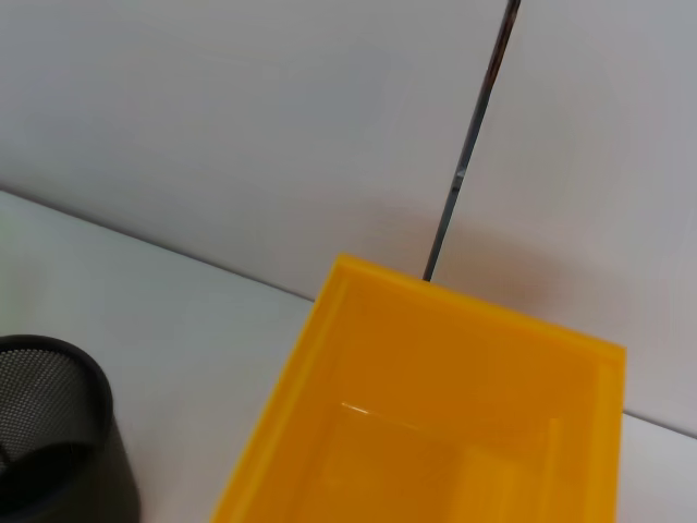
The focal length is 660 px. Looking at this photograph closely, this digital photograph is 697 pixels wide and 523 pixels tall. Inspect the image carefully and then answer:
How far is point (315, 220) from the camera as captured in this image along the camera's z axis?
411mm

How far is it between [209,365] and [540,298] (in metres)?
0.207

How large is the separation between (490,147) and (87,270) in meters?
0.279

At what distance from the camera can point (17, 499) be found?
335 millimetres

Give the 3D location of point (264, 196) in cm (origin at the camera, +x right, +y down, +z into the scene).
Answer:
(-5.7, -4.1, 41.1)

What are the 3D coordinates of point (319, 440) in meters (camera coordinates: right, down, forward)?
(-0.021, 0.102, 0.380)

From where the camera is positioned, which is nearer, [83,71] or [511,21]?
[511,21]

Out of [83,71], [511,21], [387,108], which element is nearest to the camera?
[511,21]

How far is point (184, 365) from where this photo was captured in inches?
16.06

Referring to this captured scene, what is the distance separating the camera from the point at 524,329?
0.318 m

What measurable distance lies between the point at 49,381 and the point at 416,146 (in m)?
0.210

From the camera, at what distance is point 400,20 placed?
30.0 centimetres

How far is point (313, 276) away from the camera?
450mm

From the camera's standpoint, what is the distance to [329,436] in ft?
1.269

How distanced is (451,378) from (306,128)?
0.158m

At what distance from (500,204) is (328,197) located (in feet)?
0.331

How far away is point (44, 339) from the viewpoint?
11.43 inches

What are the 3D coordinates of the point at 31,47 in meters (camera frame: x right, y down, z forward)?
(-0.188, -0.125, 0.385)

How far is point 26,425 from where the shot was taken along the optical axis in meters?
0.324

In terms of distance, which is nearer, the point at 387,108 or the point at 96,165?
the point at 387,108

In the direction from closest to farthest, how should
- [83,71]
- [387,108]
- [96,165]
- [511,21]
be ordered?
[511,21] → [387,108] → [83,71] → [96,165]

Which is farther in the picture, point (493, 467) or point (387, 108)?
point (493, 467)

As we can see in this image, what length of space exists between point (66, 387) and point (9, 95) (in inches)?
8.66
